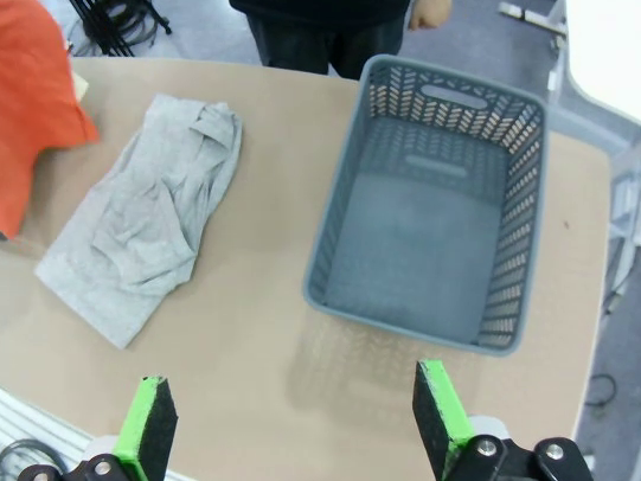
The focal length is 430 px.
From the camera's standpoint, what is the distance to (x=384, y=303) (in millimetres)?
519

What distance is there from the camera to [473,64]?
5.271 ft

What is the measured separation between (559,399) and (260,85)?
1.997 ft

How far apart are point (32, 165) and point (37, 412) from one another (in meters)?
0.47

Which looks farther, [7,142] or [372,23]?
[372,23]

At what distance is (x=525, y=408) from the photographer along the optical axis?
0.47m

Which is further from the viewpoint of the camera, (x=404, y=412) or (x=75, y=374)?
(x=75, y=374)

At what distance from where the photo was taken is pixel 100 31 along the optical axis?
1.56 metres

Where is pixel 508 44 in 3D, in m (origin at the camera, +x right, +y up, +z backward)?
(0.820, 0.866, -1.625)

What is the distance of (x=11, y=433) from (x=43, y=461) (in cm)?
10.6

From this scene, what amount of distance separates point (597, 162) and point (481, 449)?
621 mm

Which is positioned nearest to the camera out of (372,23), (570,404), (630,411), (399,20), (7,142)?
(570,404)

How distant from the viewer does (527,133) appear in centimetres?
48.6

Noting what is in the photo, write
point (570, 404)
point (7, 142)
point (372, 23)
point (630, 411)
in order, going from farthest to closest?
point (630, 411)
point (372, 23)
point (7, 142)
point (570, 404)

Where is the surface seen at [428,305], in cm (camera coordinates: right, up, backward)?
(13.3, -7.8, -51.5)

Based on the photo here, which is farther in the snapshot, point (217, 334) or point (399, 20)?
point (399, 20)

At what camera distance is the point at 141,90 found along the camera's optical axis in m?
0.63

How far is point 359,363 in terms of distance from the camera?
508mm

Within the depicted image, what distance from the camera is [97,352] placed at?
0.53 m

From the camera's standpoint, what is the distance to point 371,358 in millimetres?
508

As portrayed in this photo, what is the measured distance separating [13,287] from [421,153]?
2.162ft

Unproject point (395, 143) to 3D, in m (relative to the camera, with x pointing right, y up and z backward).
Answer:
(0.101, 0.132, -0.571)

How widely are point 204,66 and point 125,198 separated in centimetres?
24.5
